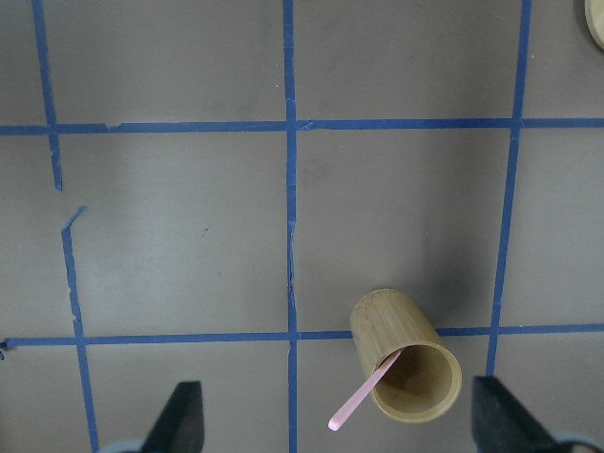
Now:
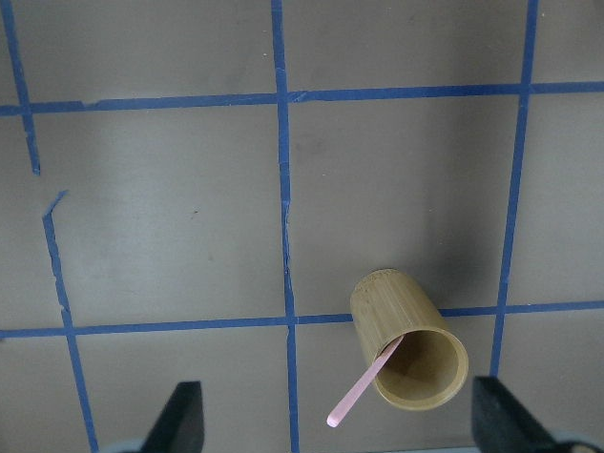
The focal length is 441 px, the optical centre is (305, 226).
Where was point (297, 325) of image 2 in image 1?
[298, 341]
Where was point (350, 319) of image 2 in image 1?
[350, 336]
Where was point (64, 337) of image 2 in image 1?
[74, 346]
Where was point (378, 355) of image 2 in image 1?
[376, 367]
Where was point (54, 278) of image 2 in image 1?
[69, 290]
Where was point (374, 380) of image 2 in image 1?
[372, 391]
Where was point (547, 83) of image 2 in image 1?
[536, 118]
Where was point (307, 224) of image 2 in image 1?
[311, 244]
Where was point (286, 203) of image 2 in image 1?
[292, 223]
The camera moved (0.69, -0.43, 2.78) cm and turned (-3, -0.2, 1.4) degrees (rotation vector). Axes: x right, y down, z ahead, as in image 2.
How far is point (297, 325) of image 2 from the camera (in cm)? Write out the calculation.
In image 1: (298, 341)
Lens distortion: small
Without the rotation = (298, 341) rotated by (3, 0.2, -1.4) degrees = (302, 317)
Disparity in y = 317 - 325 = -8 px, too small to triangulate
Depth ≈ 49.9 cm
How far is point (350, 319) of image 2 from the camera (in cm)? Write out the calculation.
In image 1: (350, 336)
Lens distortion: small
Without the rotation = (350, 336) rotated by (3, 0.2, -1.4) degrees = (353, 311)
Disparity in y = 311 - 319 = -8 px, too small to triangulate
Depth ≈ 50.0 cm
